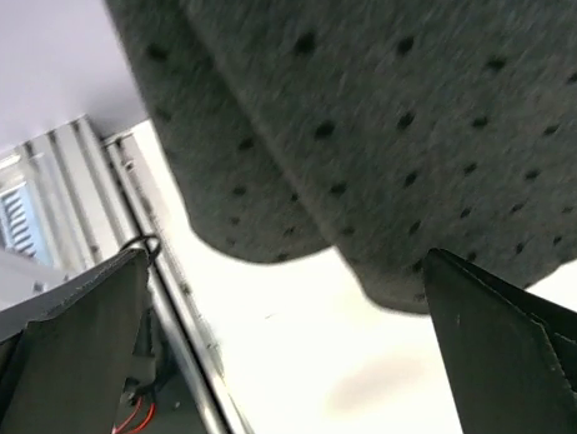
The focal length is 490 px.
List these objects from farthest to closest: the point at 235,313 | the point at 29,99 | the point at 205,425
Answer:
the point at 29,99 → the point at 235,313 → the point at 205,425

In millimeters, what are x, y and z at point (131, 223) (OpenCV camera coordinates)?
(-167, 6, 522)

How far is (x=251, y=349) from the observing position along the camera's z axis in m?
0.453

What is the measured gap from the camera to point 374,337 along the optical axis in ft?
1.472

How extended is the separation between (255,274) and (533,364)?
0.407 m

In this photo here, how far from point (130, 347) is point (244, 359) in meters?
0.329

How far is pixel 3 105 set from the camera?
1.704 ft

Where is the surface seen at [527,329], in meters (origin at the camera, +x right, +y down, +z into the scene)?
(0.043, 0.020, 0.087)

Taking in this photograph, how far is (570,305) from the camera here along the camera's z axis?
0.447 meters

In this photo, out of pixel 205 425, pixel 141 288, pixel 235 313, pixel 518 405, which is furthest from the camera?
pixel 235 313

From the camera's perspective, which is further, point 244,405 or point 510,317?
point 244,405

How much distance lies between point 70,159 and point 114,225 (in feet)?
0.350

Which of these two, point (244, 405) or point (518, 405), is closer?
point (518, 405)

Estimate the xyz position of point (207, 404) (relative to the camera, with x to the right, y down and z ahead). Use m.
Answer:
(-0.070, 0.162, 0.429)

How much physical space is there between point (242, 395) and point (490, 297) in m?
0.369

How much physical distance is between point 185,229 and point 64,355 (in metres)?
0.423

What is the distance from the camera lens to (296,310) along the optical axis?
46.5cm

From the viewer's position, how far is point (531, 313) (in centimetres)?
9.3

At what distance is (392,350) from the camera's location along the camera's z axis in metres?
0.442

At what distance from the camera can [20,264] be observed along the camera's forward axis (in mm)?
254

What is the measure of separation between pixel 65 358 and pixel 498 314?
0.286 ft

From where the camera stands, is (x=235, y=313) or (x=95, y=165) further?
(x=95, y=165)

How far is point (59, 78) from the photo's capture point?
20.70 inches
